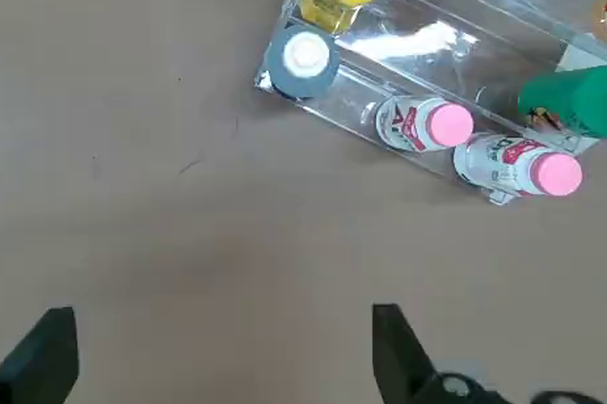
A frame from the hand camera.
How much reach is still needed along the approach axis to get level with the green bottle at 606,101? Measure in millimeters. The remaining forward travel before the fingers are even with the green bottle at 606,101 is 273 millimeters.
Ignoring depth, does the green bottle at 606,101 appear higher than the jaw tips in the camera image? Yes.
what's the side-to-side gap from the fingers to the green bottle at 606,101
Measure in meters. To line the gripper up with the green bottle at 606,101, it needs to move 0.299 meters to the right.
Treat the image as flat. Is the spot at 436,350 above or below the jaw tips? In the image, the spot at 436,350 is below the jaw tips.
